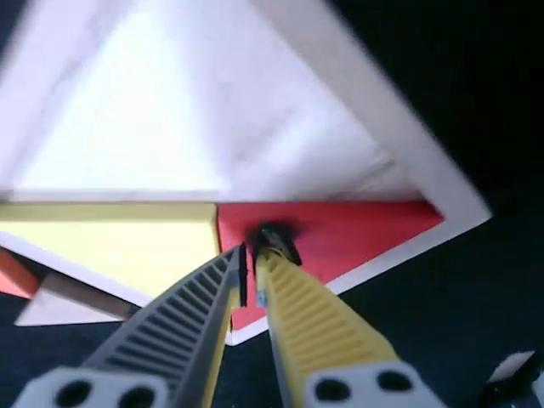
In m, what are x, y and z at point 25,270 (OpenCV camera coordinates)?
(-0.092, 0.028, 0.151)

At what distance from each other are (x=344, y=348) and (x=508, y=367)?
17.2 cm

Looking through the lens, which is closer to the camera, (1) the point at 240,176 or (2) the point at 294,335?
(2) the point at 294,335

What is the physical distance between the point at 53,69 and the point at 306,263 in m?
0.100

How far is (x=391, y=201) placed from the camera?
4.94 inches

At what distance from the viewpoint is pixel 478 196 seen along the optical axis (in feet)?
0.394

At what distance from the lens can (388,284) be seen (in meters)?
0.154

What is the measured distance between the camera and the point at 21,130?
0.334 feet

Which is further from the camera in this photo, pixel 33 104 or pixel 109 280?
pixel 109 280

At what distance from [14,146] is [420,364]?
20.6 cm

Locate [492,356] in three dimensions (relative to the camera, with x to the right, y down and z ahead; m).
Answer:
(0.116, 0.080, 0.195)

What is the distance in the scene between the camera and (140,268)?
0.144 m

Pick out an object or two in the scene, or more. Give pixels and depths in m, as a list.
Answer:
- red triangle [340,233]: 0.132 m
- square wooden tray [255,103]: 0.095 m

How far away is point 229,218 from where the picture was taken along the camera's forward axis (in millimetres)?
126

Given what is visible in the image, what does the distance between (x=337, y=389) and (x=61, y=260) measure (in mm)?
111

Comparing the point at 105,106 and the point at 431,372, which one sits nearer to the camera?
the point at 105,106

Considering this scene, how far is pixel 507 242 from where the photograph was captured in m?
0.136

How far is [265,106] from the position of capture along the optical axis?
9.6 centimetres
